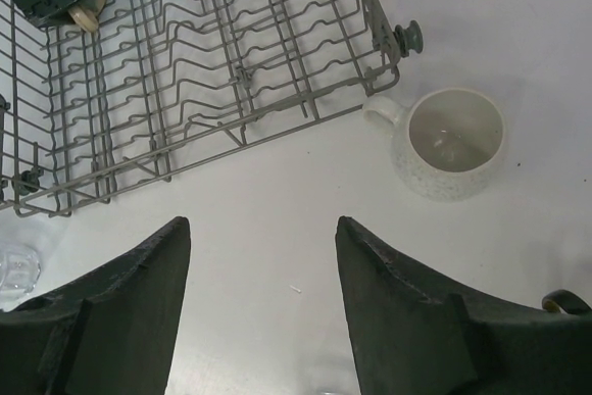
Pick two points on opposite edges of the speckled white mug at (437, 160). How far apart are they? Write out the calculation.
Actual span ≈ 9.3 cm
Edge pixels: (432, 93), (441, 200)
Apparent span = √((441 - 432)² + (200 - 93)²) = 107 px
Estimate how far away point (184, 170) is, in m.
0.454
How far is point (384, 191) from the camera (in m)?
0.406
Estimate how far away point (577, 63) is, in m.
0.394
